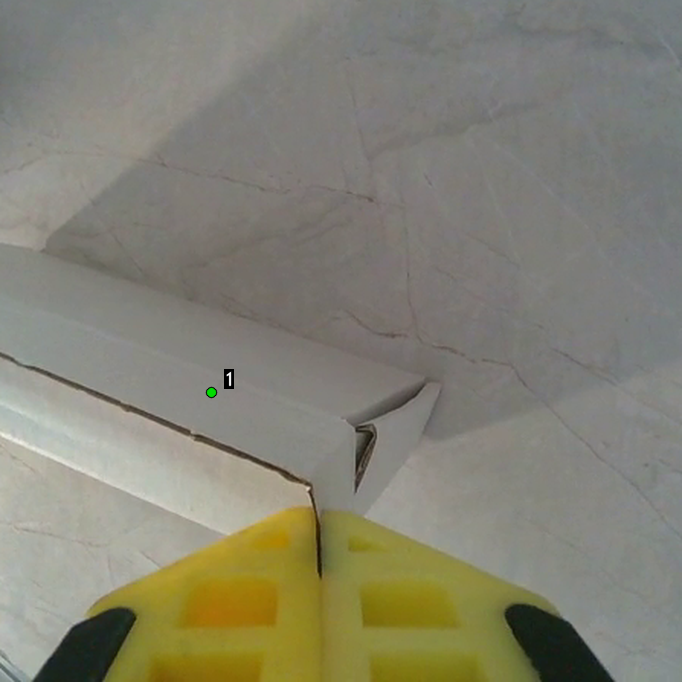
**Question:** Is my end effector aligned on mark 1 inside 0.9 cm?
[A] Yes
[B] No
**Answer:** B

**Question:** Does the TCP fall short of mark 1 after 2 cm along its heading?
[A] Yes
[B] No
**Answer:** A

